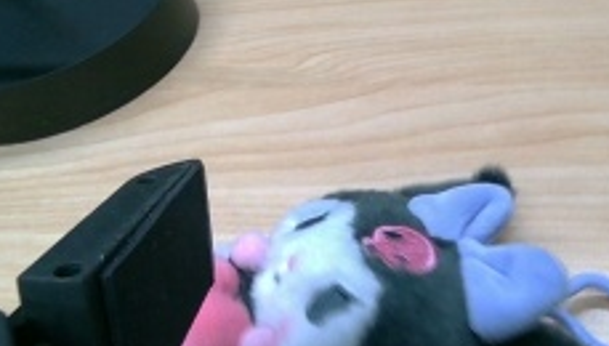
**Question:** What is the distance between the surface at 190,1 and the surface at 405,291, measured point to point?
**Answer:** 24.4 centimeters

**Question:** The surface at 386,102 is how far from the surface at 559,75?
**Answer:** 7.6 centimeters

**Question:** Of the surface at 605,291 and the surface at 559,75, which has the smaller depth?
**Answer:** The surface at 605,291

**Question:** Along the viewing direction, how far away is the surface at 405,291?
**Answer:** 11.4 centimeters

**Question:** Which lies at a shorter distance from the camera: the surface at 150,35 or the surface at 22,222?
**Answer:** The surface at 22,222

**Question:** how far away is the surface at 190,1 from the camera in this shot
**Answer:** 31.5 centimeters

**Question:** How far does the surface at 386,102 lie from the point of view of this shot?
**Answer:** 24.9 centimeters

